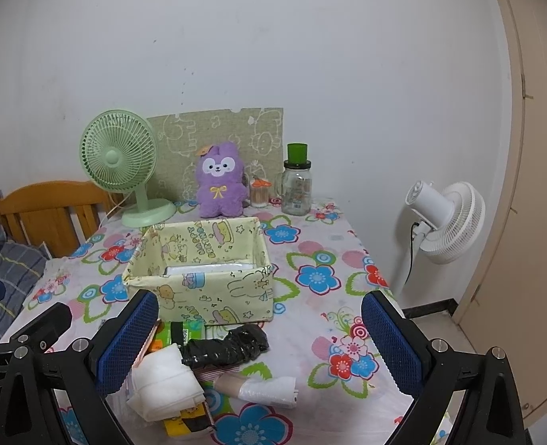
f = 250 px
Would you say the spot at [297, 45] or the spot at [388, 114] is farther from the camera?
the spot at [388, 114]
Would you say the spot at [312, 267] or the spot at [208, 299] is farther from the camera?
the spot at [312, 267]
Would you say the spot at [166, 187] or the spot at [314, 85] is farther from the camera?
the spot at [166, 187]
